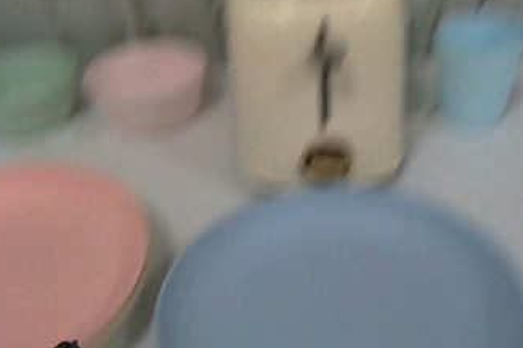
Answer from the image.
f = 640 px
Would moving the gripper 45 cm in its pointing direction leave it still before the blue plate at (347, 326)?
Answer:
Nope.
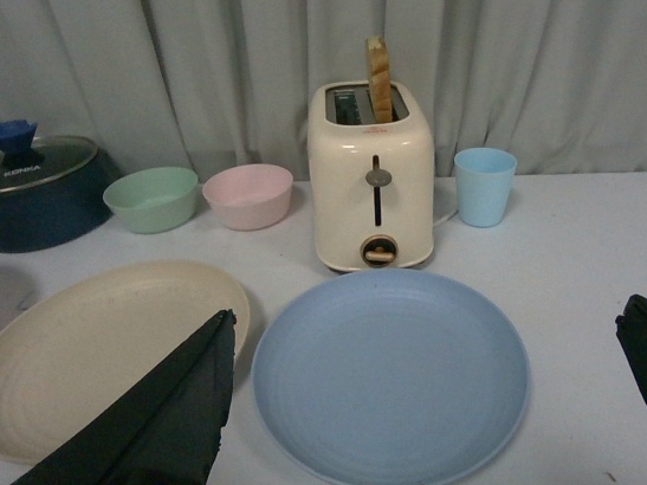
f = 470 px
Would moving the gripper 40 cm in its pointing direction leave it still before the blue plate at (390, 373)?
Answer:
Nope.
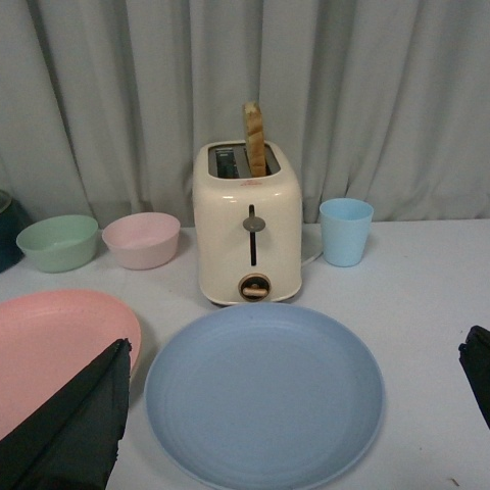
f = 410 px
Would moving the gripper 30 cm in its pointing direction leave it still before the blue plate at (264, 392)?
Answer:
Nope.
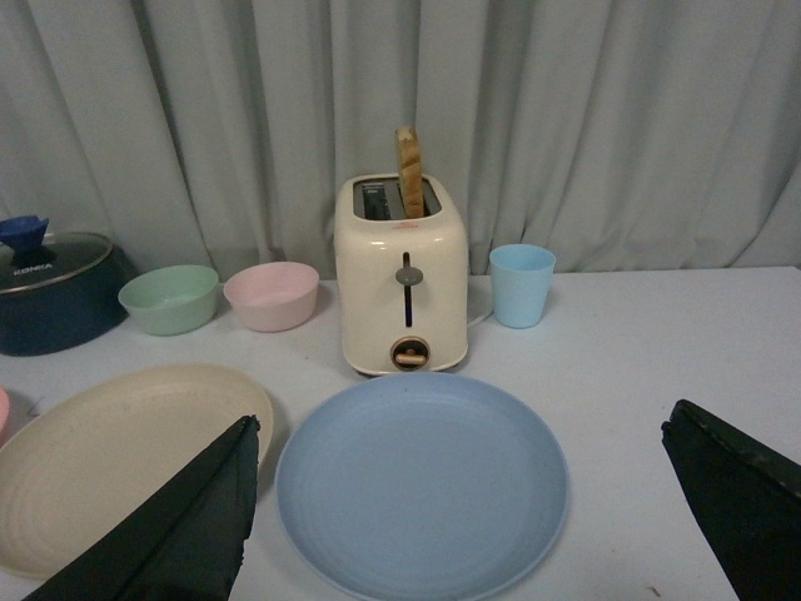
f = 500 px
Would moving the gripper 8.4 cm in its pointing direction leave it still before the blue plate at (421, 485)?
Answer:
Yep.
